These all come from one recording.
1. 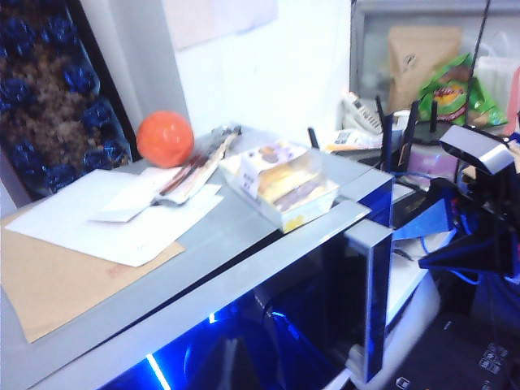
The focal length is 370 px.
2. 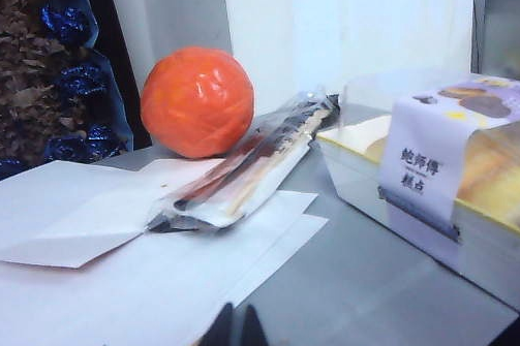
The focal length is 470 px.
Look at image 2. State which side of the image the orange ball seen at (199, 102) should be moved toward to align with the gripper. right
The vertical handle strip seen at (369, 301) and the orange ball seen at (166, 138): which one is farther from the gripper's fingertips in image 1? the orange ball
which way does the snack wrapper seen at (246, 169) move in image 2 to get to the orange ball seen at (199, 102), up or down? up
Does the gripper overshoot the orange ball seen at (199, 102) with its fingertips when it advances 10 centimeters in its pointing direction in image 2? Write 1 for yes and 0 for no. 0
